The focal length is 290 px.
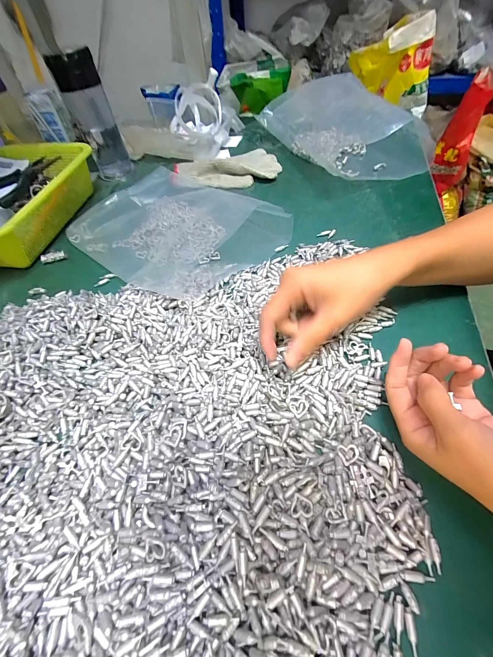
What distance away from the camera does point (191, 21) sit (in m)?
0.561

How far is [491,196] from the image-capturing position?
1.383 metres

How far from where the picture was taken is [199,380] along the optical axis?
0.270 metres

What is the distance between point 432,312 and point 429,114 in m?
1.504

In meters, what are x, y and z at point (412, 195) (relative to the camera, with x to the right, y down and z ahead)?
(0.252, -0.203, 0.438)

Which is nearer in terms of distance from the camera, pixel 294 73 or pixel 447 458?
pixel 447 458

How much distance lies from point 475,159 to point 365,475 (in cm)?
176.7

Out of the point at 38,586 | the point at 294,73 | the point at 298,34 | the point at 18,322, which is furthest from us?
the point at 298,34

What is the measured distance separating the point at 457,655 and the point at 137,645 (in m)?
0.181

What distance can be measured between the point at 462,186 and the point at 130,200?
1629 millimetres

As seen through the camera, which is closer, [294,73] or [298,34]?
[294,73]

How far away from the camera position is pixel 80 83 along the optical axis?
46.1 centimetres

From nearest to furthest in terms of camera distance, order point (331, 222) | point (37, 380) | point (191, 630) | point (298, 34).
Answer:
point (191, 630) < point (37, 380) < point (331, 222) < point (298, 34)

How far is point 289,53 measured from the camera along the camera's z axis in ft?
4.978

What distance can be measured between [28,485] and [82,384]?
0.091m

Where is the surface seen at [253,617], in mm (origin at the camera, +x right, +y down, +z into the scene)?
(4, 172, 172)

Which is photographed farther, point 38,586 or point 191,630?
point 38,586

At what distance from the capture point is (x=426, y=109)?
4.080 ft

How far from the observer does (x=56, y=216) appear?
0.447 m

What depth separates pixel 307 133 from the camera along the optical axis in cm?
59.3

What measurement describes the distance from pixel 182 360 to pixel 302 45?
1.915 m

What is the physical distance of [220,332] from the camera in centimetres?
29.2

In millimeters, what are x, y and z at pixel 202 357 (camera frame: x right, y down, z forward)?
(-43, 28, 281)
